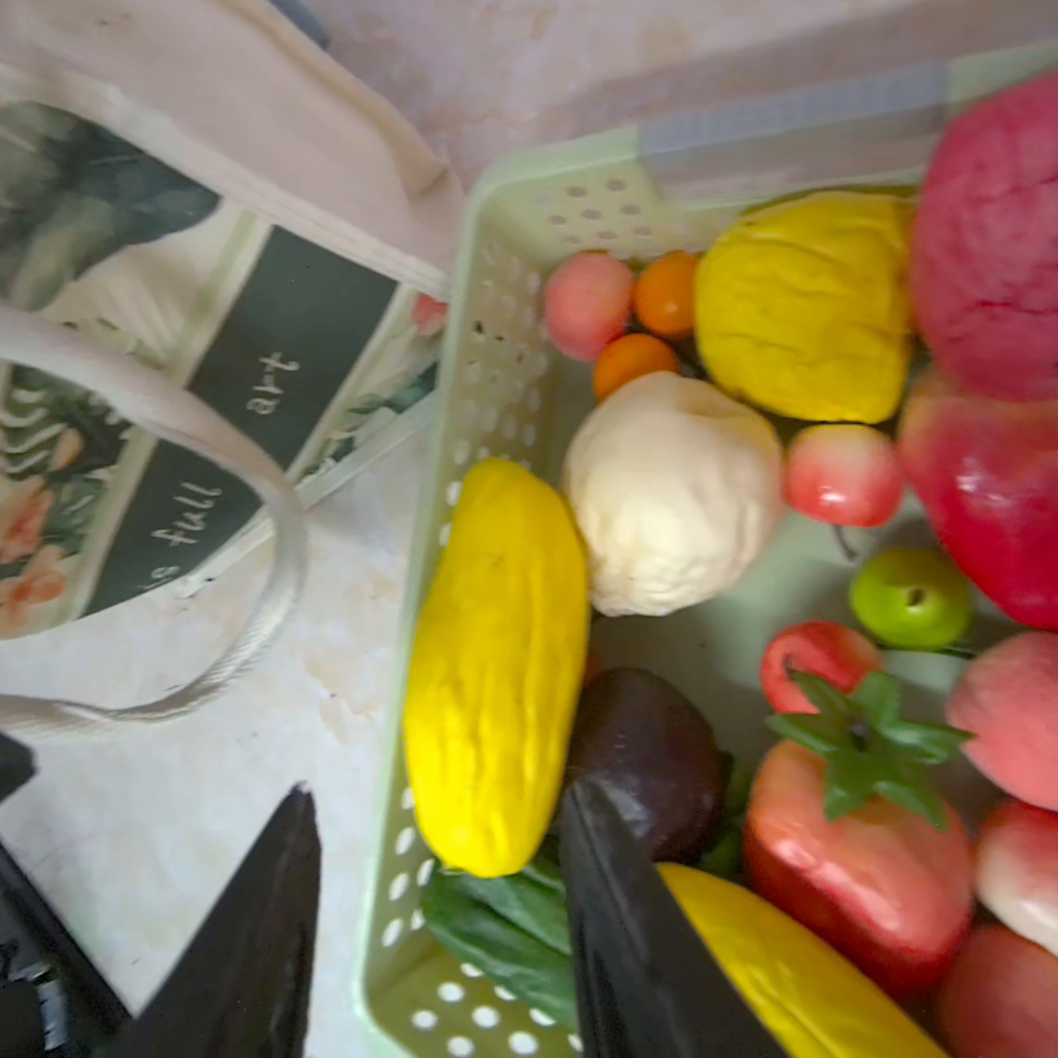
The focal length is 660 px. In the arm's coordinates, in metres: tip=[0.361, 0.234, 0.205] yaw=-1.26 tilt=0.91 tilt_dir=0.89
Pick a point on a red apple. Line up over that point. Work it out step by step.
Red apple: pixel (1052, 485)
Spot straight below the gripper: (699, 709)
Gap right in the picture ≈ 0.096 m
Gap up in the picture ≈ 0.057 m
Picture right, in the arm's axes = (cos(yaw), sin(yaw)) = (cos(-1.26), sin(-1.26)) = (0.306, -0.952)
Picture up, in the arm's axes = (-sin(yaw), cos(yaw)) = (0.952, 0.306)
Move = gap right × picture right + gap up × picture up = 0.096 × (0.306, -0.952) + 0.057 × (0.952, 0.306) = (0.084, -0.074) m
Goal = tip + move = (0.361, 0.234) + (0.084, -0.074) = (0.445, 0.160) m
Length of the move = √(0.084² + (-0.074)²) = 0.112 m
Lined up before the move (within 0.02 m)? 0.112 ≥ 0.02, so no
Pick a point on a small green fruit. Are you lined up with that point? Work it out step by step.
Small green fruit: pixel (909, 594)
Spot straight below the gripper: (699, 709)
Gap right in the picture ≈ 0.062 m
Gap up in the picture ≈ 0.034 m
Picture right, in the arm's axes = (cos(yaw), sin(yaw)) = (cos(-1.26), sin(-1.26)) = (0.306, -0.952)
Picture up, in the arm's axes = (-sin(yaw), cos(yaw)) = (0.952, 0.306)
Move = gap right × picture right + gap up × picture up = 0.062 × (0.306, -0.952) + 0.034 × (0.952, 0.306) = (0.051, -0.049) m
Goal = tip + move = (0.361, 0.234) + (0.051, -0.049) = (0.412, 0.185) m
Length of the move = √(0.051² + (-0.049)²) = 0.071 m
Lined up (within 0.02 m)? 0.071 ≥ 0.02, so no
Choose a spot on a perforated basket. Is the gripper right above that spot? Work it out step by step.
Perforated basket: pixel (825, 132)
Spot straight below the gripper: (699, 709)
Gap right in the picture ≈ 0.061 m
Gap up in the picture ≈ 0.150 m
Picture right, in the arm's axes = (cos(yaw), sin(yaw)) = (cos(-1.26), sin(-1.26)) = (0.306, -0.952)
Picture up, in the arm's axes = (-sin(yaw), cos(yaw)) = (0.952, 0.306)
Move = gap right × picture right + gap up × picture up = 0.061 × (0.306, -0.952) + 0.150 × (0.952, 0.306) = (0.161, -0.012) m
Goal = tip + move = (0.361, 0.234) + (0.161, -0.012) = (0.522, 0.222) m
Length of the move = √(0.161² + (-0.012)²) = 0.161 m
Lined up (within 0.02 m)? 0.161 ≥ 0.02, so no
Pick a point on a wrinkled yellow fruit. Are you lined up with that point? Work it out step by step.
Wrinkled yellow fruit: pixel (806, 315)
Spot straight below the gripper: (699, 709)
Gap right in the picture ≈ 0.048 m
Gap up in the picture ≈ 0.108 m
Picture right, in the arm's axes = (cos(yaw), sin(yaw)) = (cos(-1.26), sin(-1.26)) = (0.306, -0.952)
Picture up, in the arm's axes = (-sin(yaw), cos(yaw)) = (0.952, 0.306)
Move = gap right × picture right + gap up × picture up = 0.048 × (0.306, -0.952) + 0.108 × (0.952, 0.306) = (0.118, -0.013) m
Goal = tip + move = (0.361, 0.234) + (0.118, -0.013) = (0.479, 0.221) m
Length of the move = √(0.118² + (-0.013)²) = 0.119 m
Lined up (within 0.02 m)? 0.119 ≥ 0.02, so no
